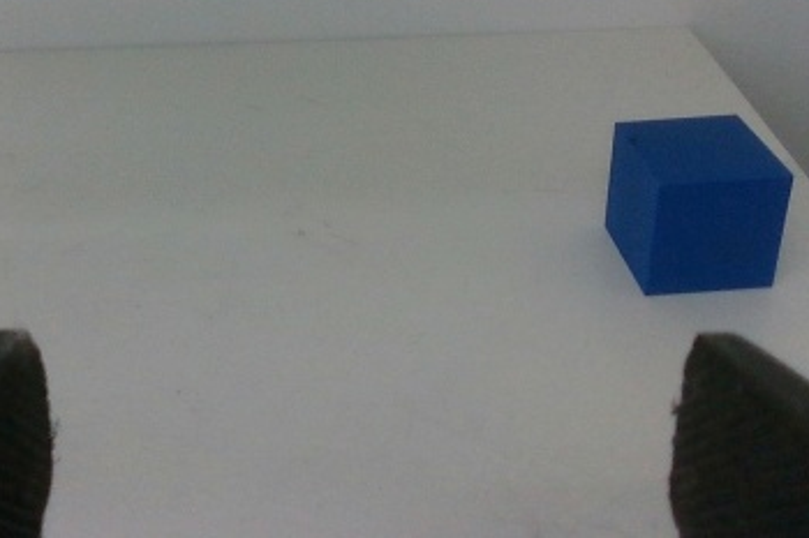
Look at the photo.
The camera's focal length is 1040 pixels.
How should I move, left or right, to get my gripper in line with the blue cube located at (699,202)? Right
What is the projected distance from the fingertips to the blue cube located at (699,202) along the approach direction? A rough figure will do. 10 inches
